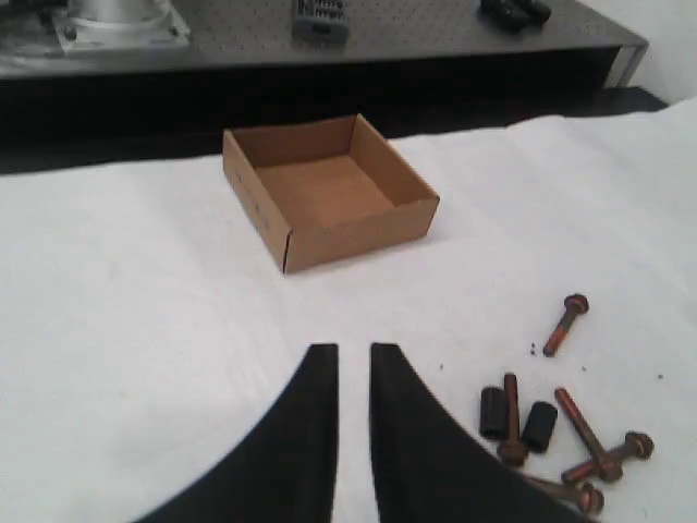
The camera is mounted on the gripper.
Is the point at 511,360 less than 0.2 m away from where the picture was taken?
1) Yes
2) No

2)

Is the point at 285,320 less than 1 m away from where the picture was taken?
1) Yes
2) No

1)

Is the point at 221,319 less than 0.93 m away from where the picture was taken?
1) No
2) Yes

2)

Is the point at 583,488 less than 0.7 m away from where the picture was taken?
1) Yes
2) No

1)

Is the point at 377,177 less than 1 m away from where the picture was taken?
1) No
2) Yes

2)

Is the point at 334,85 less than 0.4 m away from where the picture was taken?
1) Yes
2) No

2)

